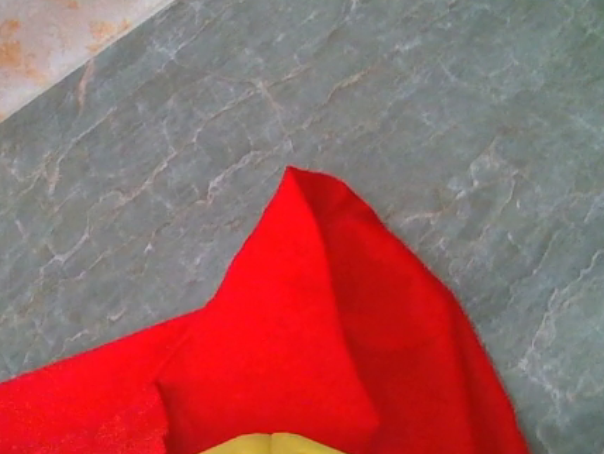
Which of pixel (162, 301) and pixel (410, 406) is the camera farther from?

pixel (162, 301)

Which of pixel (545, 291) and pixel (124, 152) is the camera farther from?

pixel (124, 152)

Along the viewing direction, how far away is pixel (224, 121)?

32.0 centimetres

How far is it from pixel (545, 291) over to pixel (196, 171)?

19.3 centimetres

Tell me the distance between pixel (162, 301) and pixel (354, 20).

18.4 centimetres

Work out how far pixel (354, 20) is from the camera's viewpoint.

30.2 centimetres

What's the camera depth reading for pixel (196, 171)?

31.7 centimetres

